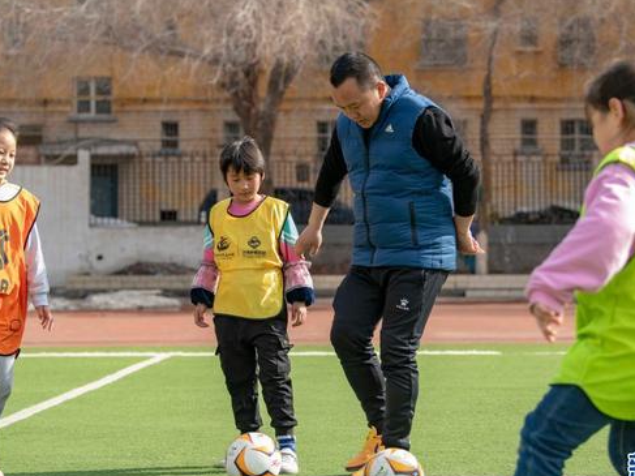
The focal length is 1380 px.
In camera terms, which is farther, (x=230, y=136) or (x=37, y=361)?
(x=230, y=136)

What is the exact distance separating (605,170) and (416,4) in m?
28.4

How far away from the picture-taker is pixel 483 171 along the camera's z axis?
32528mm

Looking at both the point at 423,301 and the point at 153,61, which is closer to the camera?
the point at 423,301

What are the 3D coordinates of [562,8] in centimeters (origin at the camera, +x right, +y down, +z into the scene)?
(517, -484, 2913)

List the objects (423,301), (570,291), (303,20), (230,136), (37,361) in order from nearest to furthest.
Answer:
(570,291) → (423,301) → (37,361) → (303,20) → (230,136)

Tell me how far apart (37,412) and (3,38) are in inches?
736

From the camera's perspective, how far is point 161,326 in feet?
65.4

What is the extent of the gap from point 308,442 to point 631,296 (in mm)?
4130

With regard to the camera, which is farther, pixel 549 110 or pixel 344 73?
pixel 549 110

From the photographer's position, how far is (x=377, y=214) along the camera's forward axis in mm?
6752

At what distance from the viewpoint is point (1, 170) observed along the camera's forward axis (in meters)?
7.07

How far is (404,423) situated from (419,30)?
27.6 metres

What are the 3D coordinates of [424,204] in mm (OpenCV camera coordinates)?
(519, -164, 6702)

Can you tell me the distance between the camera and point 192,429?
879 cm

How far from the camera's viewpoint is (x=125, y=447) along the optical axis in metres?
7.99

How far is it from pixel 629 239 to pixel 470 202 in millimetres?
2603

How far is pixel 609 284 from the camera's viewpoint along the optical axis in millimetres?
4294

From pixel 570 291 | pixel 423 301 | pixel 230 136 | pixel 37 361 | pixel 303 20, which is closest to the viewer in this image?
pixel 570 291

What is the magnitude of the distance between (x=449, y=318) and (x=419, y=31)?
562 inches

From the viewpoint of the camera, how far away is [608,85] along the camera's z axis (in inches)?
176

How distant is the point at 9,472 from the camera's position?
7.15 m

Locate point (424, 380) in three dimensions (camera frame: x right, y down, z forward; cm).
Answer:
(90, 120, 1166)
